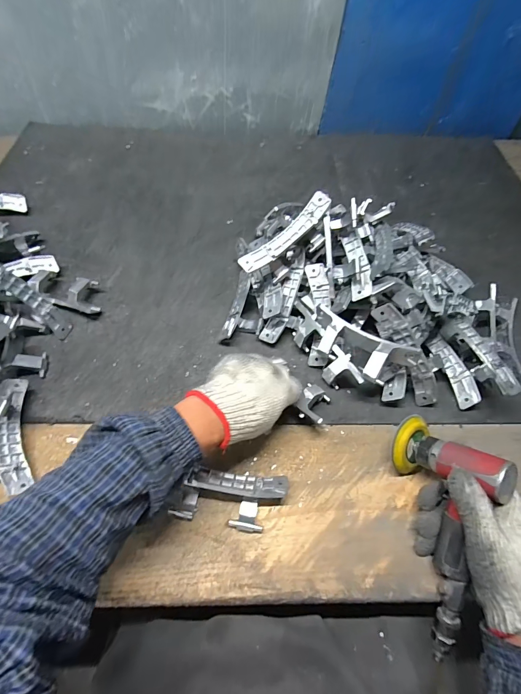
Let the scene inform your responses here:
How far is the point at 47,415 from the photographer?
46.0cm

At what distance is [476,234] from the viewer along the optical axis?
71.0cm

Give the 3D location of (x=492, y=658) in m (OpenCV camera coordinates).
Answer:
(0.223, 0.299, 0.323)

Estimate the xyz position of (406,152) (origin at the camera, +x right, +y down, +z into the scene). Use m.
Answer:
(0.376, -0.500, 0.865)

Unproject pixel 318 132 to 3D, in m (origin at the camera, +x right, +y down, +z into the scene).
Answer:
(0.159, -0.592, 0.927)

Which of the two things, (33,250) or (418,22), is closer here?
(33,250)

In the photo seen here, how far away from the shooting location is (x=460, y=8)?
739mm

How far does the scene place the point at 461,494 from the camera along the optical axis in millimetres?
336

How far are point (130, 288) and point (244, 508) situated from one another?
413mm

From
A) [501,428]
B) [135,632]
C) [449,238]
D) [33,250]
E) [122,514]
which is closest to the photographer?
[122,514]

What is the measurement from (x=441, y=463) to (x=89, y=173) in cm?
89.7

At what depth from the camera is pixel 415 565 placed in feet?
1.238

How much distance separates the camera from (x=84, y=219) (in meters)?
0.687

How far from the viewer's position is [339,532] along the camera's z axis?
392 mm

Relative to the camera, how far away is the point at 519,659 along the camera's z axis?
0.300m

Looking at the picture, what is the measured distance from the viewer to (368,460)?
44.1 cm

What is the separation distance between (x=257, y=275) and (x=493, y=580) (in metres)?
0.462

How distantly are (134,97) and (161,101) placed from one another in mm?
66

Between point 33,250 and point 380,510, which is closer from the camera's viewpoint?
point 380,510

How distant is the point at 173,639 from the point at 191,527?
12.5 cm

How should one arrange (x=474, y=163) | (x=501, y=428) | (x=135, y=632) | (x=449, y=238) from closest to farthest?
1. (x=135, y=632)
2. (x=501, y=428)
3. (x=449, y=238)
4. (x=474, y=163)

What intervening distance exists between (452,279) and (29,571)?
2.066 ft

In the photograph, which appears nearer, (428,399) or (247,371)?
(247,371)
